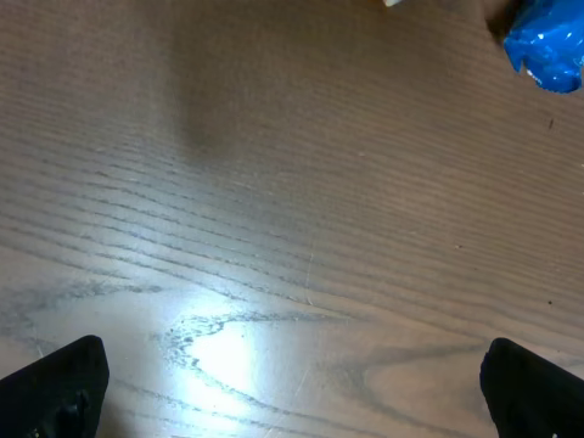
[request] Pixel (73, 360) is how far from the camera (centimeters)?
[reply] 8.7 cm
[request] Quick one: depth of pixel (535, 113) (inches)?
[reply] 9.1 in
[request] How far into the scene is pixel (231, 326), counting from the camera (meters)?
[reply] 0.233 m
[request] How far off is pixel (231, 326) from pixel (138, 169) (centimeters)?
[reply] 10.3 cm
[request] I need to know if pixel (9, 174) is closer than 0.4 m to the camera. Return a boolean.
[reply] True
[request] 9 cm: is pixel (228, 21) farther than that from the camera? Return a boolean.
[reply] True
